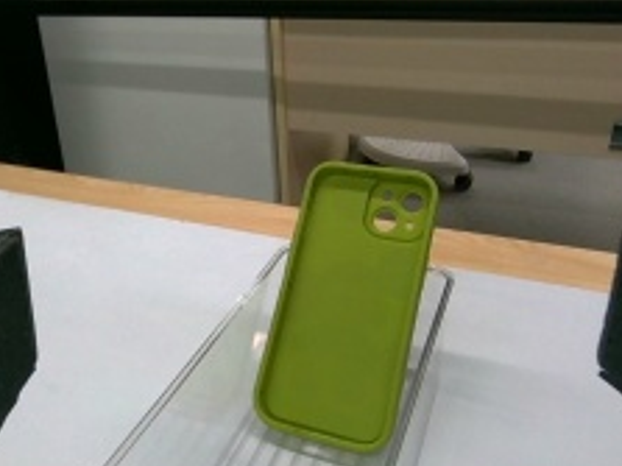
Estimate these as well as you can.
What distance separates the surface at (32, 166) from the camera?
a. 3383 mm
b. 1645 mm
b
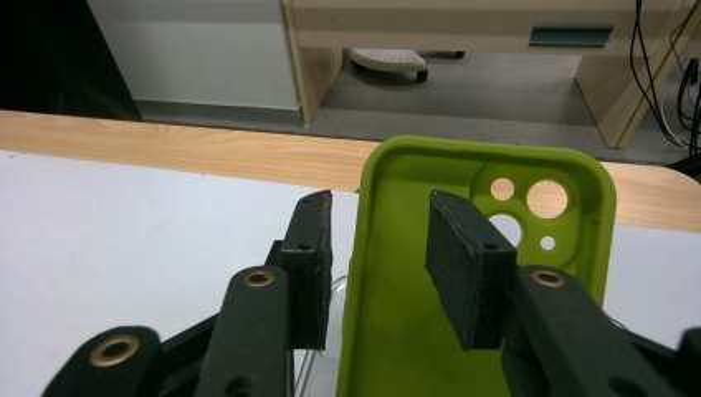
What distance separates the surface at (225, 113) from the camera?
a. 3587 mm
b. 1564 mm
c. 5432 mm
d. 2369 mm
b
